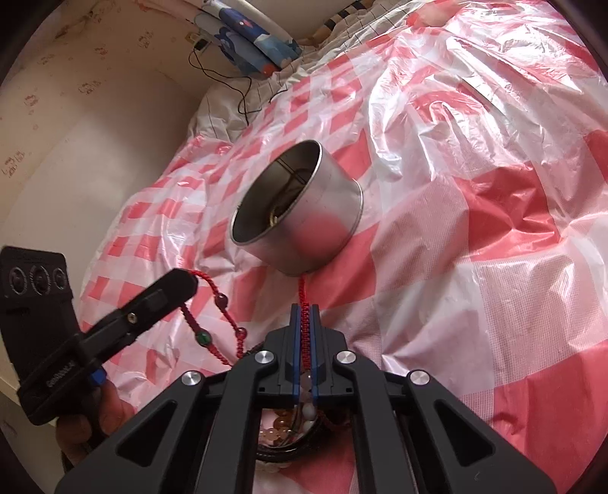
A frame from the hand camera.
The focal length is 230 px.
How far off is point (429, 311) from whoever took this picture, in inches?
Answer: Close to 3.4 inches.
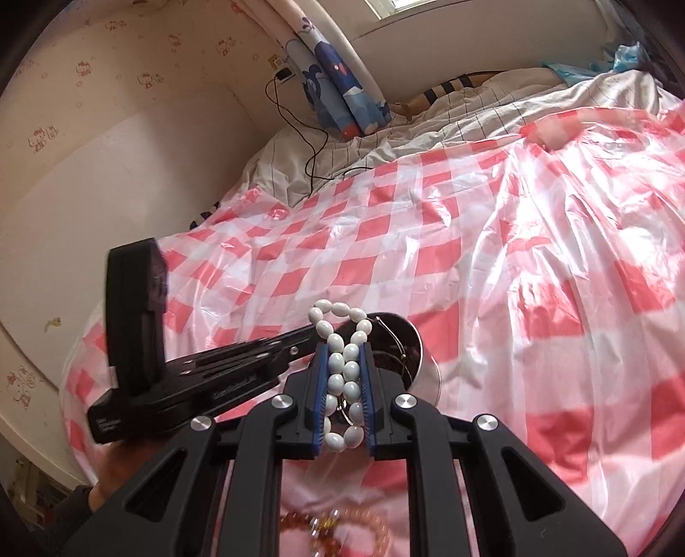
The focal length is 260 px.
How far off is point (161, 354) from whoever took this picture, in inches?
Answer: Close to 4.8 inches.
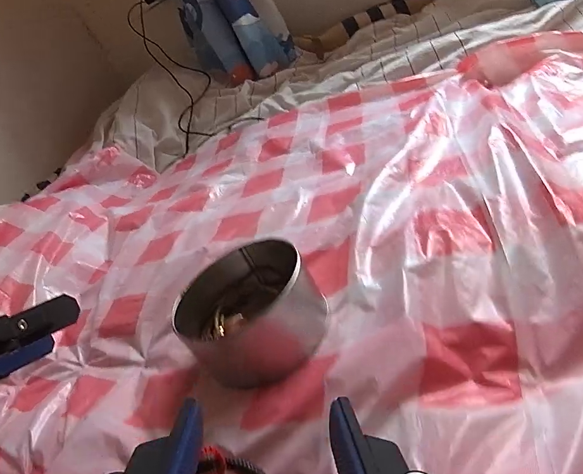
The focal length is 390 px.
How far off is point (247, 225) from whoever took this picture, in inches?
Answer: Close to 16.6 inches.
